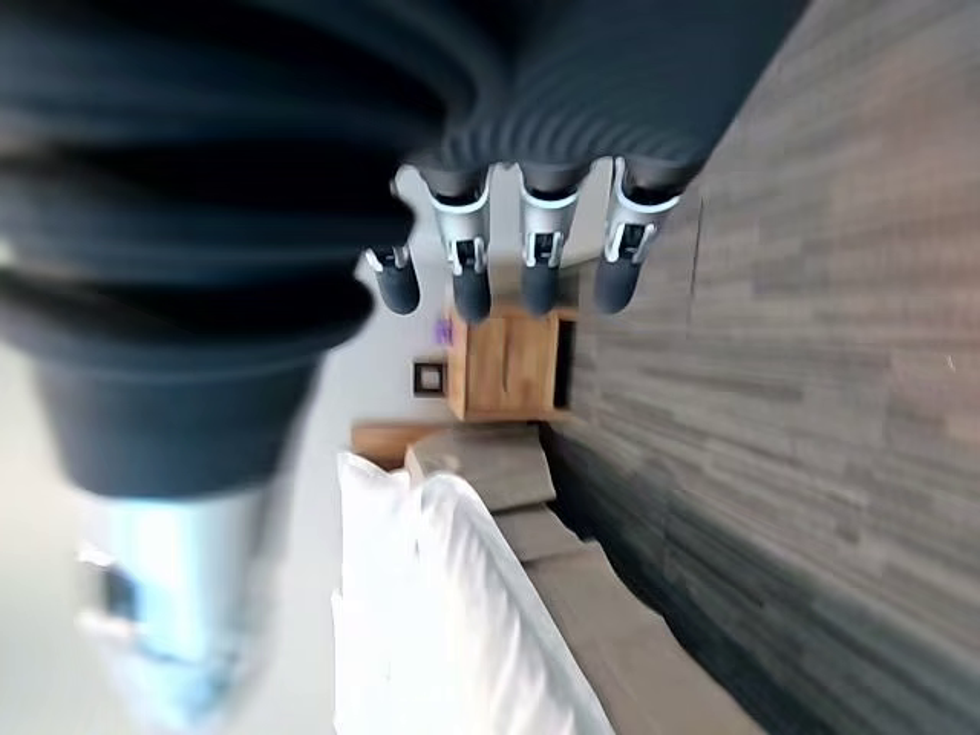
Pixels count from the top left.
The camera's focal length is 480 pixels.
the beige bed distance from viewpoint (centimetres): 65.7
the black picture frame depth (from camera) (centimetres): 184.0
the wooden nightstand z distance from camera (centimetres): 161.1
